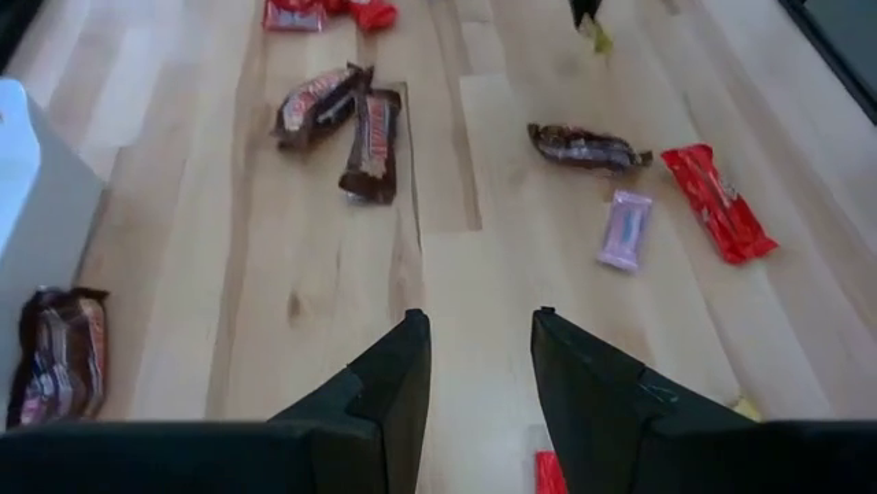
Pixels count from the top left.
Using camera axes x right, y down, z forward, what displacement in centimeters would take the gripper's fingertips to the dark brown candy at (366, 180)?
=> (-6.2, -6.8, 19.6)
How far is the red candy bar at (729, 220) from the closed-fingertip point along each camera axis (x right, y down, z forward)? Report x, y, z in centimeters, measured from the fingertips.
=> (17.8, -3.9, 17.9)
